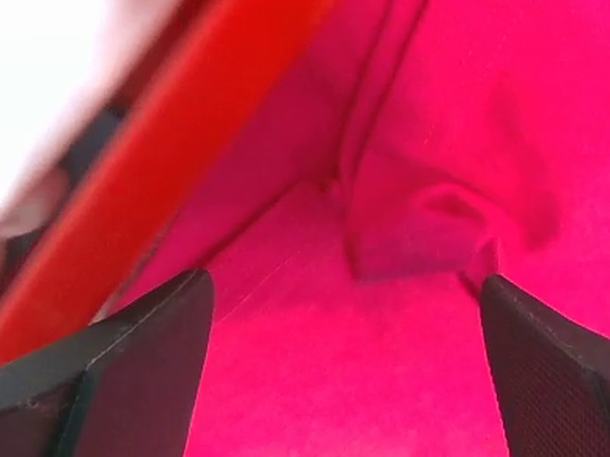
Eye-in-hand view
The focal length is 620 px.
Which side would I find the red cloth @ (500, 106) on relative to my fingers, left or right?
right
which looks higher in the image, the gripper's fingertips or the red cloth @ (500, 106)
the red cloth @ (500, 106)
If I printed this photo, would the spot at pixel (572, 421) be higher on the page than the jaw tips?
no
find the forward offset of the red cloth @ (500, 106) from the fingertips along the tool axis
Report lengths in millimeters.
~49mm
